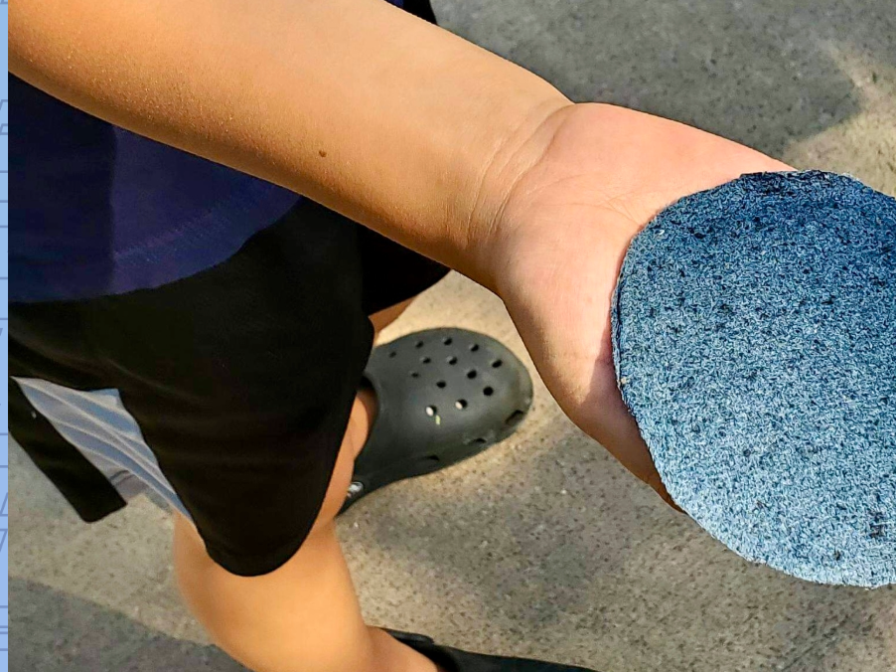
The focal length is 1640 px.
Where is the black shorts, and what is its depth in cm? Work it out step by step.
Location: (214, 377)
Edges: (57, 482), (414, 252)
Apparent span = √((414 − 57)² + (482 − 252)²) = 425 px
Physical span ≈ 16.4 cm
Distance = focal length × physical span ÷ apparent span = 1640 × 16.4 ÷ 425 = 63.3 cm
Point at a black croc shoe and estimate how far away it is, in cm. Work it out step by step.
Location: (438, 405)
Edges: (340, 509), (507, 349)
Apparent span = √((507 − 340)² + (509 − 349)²) = 231 px
Physical span ≈ 13.2 cm
Distance = focal length × physical span ÷ apparent span = 1640 × 13.2 ÷ 231 = 93.7 cm
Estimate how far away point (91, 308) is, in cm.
59.3
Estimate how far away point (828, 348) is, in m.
0.602
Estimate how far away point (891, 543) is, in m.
0.585
